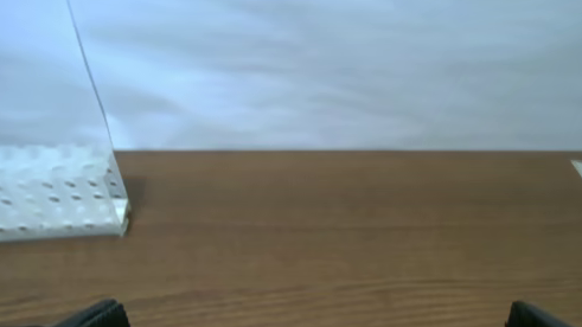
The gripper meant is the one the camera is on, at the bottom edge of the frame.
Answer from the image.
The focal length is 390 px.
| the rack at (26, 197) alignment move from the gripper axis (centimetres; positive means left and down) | 30, 11 |
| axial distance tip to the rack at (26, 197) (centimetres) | 28 |
